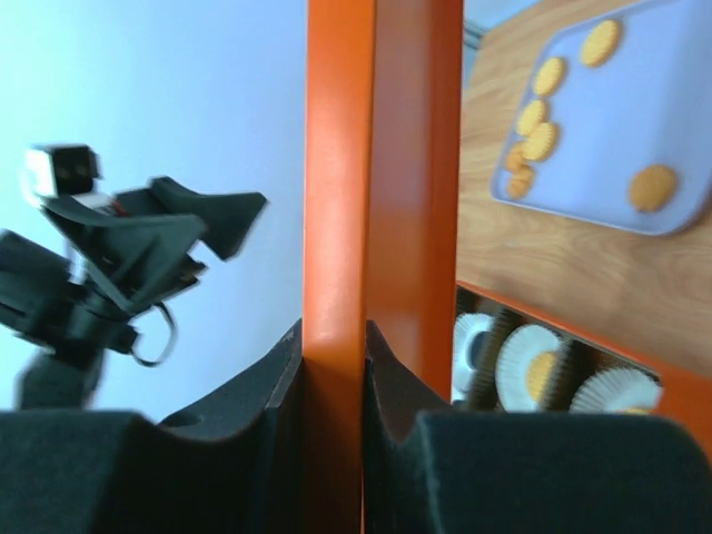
**Which one is closer to the lens, the surface at 334,364 or the surface at 273,423, in this image?**
surface at 273,423

**Which one is closer to the lens, the surface at 491,190 or the surface at 285,174, in this image?**
surface at 491,190

**Which one is closer to the lens, the surface at 671,270 or the surface at 285,73, in this image?**
surface at 671,270

**How far away from the viewer does the surface at 191,26 sit, in meters? Just the number.**
0.75

**Q: distance between the surface at 273,423 and the surface at 285,174, in meters? Just the number.**
0.79

